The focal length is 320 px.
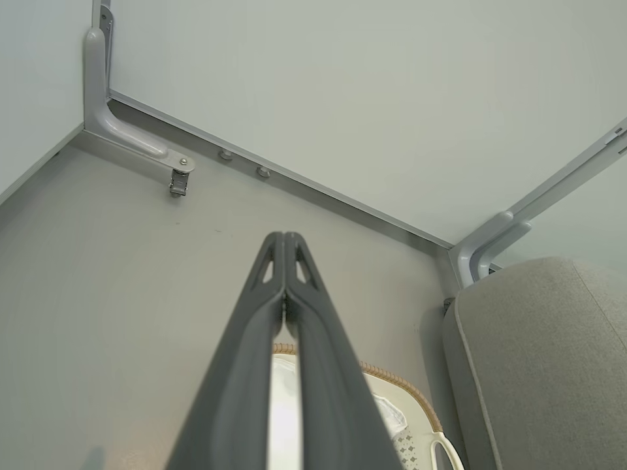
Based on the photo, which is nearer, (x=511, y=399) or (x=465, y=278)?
(x=511, y=399)

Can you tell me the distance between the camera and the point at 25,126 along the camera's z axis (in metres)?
0.350

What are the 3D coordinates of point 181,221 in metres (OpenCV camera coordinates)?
(-0.230, -0.023, 0.537)

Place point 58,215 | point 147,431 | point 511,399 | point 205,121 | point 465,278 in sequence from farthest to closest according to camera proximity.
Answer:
1. point 465,278
2. point 205,121
3. point 511,399
4. point 58,215
5. point 147,431

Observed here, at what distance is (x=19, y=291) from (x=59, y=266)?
5.3cm

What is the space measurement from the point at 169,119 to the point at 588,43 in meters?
0.752

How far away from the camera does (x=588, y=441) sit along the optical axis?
0.412 m

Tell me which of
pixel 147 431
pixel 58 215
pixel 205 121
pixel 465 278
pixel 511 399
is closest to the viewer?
pixel 147 431

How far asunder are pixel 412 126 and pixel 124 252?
0.569 m

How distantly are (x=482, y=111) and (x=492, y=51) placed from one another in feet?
0.358

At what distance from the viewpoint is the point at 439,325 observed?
75.6 centimetres

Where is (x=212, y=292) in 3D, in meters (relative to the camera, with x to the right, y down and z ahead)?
(-0.160, 0.092, 0.498)

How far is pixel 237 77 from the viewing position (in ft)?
1.896

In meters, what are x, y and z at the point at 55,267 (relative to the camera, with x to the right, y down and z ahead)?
(-0.339, 0.044, 0.383)

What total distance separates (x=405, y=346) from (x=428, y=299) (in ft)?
0.566

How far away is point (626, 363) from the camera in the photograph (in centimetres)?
43.7

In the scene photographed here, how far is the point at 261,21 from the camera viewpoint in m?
0.510

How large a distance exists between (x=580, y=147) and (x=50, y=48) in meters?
0.919

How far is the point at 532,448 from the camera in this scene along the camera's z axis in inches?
18.02

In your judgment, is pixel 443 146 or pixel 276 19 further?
pixel 443 146

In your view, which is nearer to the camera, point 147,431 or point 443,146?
point 147,431

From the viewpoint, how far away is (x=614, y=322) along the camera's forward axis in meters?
0.474

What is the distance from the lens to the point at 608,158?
2.310 feet
